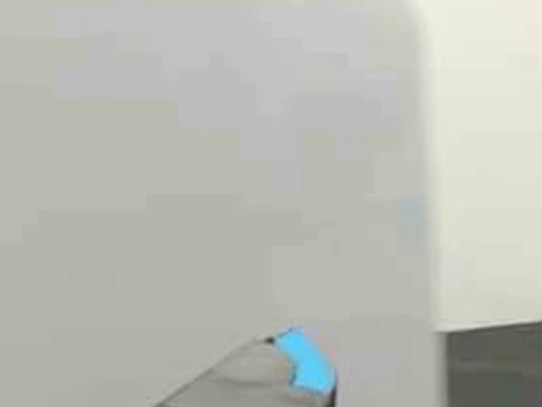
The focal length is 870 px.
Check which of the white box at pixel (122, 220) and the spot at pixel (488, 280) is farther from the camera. spot at pixel (488, 280)
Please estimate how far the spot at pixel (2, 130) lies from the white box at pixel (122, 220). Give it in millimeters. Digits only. 51
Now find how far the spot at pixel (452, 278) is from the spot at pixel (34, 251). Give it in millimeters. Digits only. 961
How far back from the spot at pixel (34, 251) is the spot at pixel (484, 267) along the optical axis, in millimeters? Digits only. 916
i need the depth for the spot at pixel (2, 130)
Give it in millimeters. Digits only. 285
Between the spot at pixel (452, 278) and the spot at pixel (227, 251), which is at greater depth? spot at pixel (452, 278)
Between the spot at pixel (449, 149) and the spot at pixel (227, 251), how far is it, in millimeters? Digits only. 890
